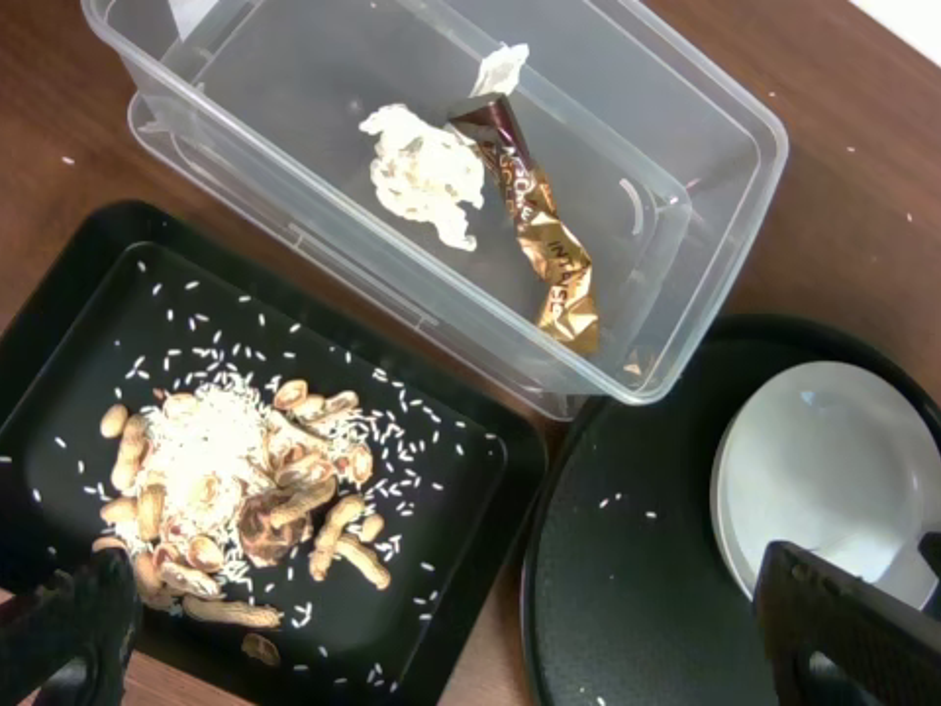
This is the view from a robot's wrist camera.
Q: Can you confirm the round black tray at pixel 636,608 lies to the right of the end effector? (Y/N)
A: Y
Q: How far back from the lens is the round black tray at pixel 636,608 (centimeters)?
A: 39.6cm
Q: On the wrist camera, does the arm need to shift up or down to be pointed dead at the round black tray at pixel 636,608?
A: down
